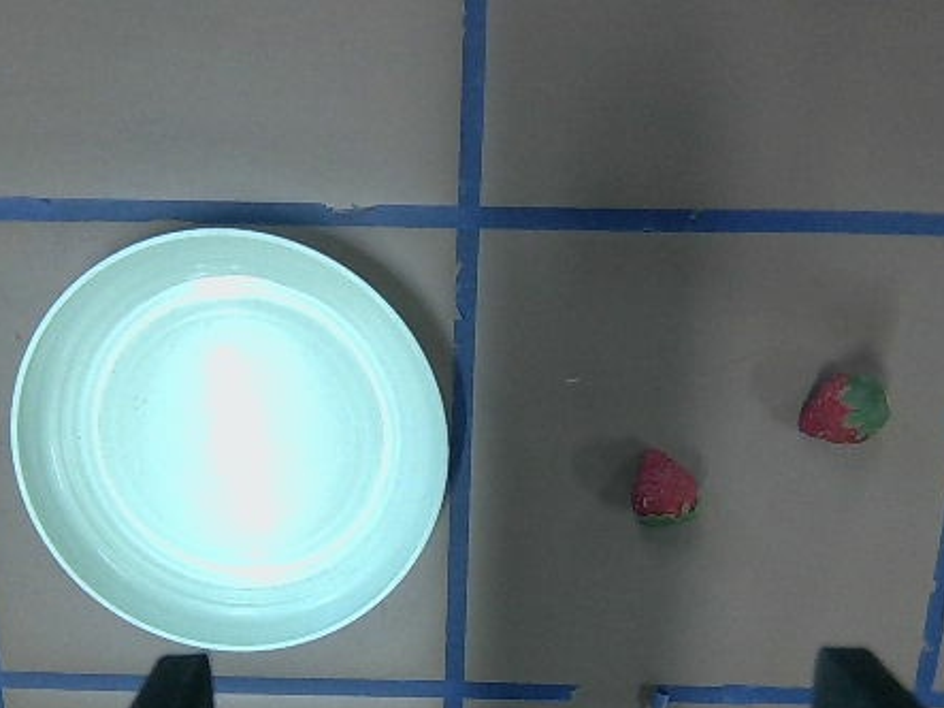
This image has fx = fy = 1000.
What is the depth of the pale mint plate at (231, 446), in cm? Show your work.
True span ≈ 19.6 cm
Opposite edges: (33, 341), (427, 539)
Span in pixels = √((427 - 33)² + (539 - 341)²) = 441 px
Depth = focal length · true span / span in pixels = 1000 · 19.6 / 441 = 44.4 cm
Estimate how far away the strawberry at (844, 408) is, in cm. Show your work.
True span ≈ 3.0 cm
Opposite edges: (844, 374), (844, 442)
Span in pixels = 442 - 374 = 68 px
Depth = focal length · true span / span in pixels = 1000 · 3.0 / 68 = 44.1 cm
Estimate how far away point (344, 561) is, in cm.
47.6
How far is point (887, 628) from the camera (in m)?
0.50
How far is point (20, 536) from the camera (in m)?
0.49
